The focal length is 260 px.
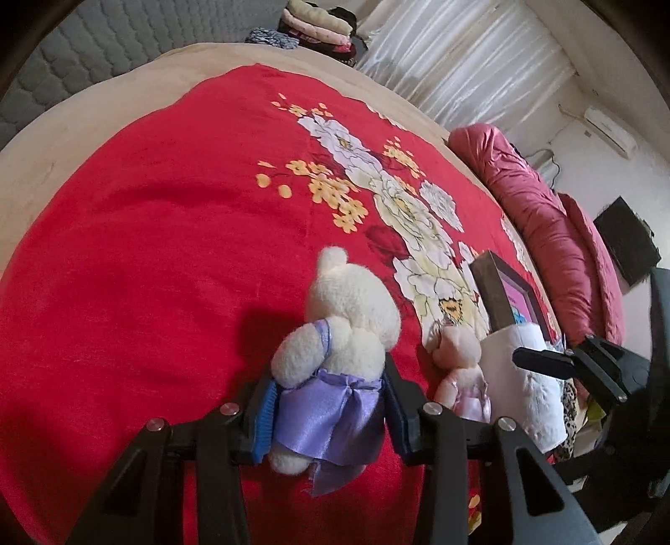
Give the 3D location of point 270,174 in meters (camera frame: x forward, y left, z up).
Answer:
(0.201, 0.054, 0.103)

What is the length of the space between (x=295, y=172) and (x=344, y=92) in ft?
1.74

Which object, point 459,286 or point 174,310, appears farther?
point 459,286

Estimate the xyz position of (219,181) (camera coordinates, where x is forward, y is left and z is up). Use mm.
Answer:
(169, 86, 85)

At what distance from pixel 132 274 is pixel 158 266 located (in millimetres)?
16

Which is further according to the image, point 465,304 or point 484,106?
point 484,106

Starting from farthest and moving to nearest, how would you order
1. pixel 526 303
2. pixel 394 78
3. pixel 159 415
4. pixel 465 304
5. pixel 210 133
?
pixel 394 78 > pixel 526 303 > pixel 465 304 > pixel 210 133 > pixel 159 415

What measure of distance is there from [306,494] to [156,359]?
0.10 meters

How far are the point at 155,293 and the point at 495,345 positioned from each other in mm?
259

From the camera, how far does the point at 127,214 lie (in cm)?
12.1

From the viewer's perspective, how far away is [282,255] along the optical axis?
17.0 centimetres

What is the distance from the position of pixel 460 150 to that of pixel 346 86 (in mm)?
637

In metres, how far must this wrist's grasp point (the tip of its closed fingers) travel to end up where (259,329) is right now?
0.04

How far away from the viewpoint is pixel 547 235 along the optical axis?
71.3cm

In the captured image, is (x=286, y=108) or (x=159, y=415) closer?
(x=159, y=415)

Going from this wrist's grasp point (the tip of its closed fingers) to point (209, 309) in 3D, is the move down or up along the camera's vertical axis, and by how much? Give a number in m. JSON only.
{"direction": "up", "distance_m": 0.026}

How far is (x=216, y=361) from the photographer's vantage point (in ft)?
0.38

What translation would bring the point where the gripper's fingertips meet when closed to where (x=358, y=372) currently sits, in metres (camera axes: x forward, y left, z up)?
(-0.035, -0.010, 0.004)

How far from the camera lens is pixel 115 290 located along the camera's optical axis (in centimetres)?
9.9

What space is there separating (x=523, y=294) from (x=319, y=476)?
0.53m

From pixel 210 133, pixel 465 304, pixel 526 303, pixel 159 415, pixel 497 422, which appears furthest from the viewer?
pixel 526 303

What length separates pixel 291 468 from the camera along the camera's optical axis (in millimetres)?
82

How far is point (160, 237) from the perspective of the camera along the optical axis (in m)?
0.13

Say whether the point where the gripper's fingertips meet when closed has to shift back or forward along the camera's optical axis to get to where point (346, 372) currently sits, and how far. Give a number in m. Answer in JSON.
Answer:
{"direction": "back", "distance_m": 0.036}

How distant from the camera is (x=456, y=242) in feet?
1.17

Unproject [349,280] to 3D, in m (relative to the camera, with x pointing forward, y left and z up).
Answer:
(0.110, -0.007, 0.006)

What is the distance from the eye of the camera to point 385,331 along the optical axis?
0.371 feet
